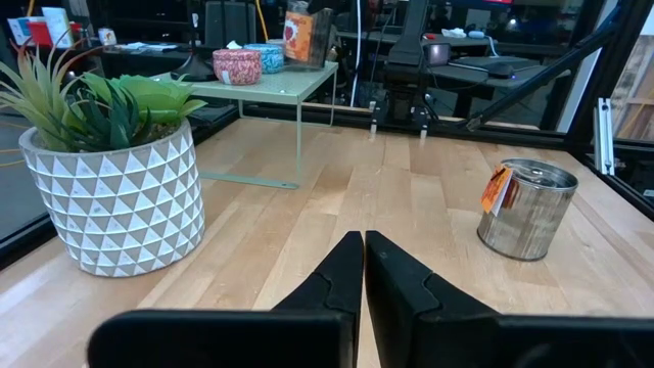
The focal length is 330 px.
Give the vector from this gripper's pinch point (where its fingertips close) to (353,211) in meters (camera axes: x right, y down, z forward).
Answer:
(0.019, 0.010, 0.314)

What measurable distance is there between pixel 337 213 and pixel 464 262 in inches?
6.14

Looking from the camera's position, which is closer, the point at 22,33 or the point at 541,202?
the point at 541,202

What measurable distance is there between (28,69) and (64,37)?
243.7 centimetres

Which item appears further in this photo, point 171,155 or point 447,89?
point 447,89

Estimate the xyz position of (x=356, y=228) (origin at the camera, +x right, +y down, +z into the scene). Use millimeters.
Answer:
(31, 47, 388)

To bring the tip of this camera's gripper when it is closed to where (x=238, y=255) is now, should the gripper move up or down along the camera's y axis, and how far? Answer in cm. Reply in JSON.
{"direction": "down", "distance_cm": 4.9}

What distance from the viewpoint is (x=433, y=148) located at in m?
0.641

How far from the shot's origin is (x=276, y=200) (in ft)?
1.436

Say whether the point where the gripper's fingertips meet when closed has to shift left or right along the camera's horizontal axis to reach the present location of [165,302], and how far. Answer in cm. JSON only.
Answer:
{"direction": "left", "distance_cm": 14.9}

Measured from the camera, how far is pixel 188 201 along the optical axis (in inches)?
12.43

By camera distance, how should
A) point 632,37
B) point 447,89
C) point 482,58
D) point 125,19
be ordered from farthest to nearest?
point 125,19 → point 482,58 → point 447,89 → point 632,37

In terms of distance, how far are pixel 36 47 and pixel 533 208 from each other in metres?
2.822

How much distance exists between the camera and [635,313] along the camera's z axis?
294mm

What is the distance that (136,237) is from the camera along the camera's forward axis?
28.6 centimetres

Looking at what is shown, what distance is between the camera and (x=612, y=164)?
0.574 m

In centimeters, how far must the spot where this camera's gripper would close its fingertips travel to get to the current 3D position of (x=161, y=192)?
23.4

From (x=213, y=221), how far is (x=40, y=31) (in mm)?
2568

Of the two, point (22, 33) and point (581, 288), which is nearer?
point (581, 288)

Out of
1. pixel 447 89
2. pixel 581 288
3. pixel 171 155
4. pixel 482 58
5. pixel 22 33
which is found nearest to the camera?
pixel 171 155

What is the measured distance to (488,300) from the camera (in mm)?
298

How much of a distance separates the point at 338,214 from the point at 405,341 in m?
0.349

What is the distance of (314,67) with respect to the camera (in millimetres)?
553

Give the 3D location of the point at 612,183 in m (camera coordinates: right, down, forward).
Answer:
(0.470, -0.007, 0.544)

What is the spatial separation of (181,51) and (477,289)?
2216 mm

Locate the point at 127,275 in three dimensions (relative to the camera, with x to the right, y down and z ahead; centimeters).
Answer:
(-18.5, 8.0, 29.9)

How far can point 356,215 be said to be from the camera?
0.416 m
